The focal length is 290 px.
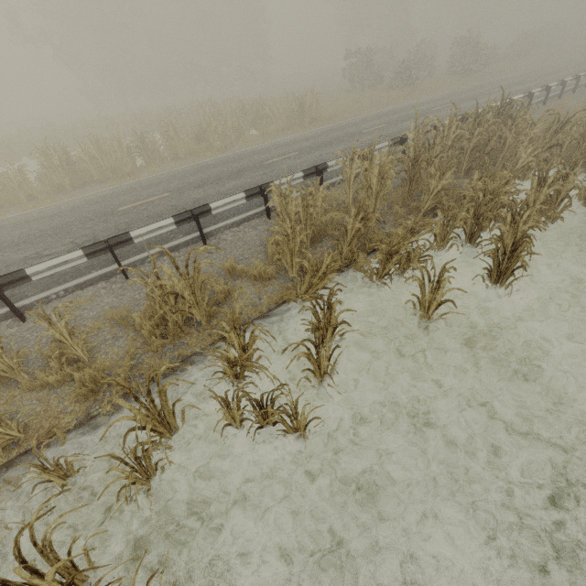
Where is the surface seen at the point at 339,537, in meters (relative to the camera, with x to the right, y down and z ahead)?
(0.54, 2.84, 3.41)

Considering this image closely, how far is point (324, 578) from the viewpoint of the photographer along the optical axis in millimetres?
3152

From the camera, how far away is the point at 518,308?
19.2 ft

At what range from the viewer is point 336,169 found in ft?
35.2

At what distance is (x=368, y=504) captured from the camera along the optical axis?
3.62 m

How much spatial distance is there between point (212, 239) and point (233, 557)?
650cm

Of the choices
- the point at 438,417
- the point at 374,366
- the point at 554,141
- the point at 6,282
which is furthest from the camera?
the point at 554,141

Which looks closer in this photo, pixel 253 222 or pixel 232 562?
pixel 232 562

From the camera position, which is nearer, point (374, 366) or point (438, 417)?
point (438, 417)

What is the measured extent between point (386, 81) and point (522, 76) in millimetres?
13635

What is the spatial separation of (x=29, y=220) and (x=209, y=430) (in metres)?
10.5

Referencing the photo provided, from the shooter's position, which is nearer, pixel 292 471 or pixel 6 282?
pixel 292 471

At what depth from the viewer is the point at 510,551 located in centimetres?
315

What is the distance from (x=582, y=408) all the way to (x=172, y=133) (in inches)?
704

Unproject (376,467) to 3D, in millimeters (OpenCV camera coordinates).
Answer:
(1122, 2336, 3924)

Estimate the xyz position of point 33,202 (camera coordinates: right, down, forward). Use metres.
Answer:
(-10.85, -3.77, 12.25)

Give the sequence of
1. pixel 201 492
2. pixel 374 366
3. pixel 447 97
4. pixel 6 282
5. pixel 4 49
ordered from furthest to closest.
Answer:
pixel 4 49 > pixel 447 97 > pixel 6 282 > pixel 374 366 > pixel 201 492

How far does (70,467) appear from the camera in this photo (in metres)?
3.57

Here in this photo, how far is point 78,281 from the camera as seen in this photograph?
6.68m
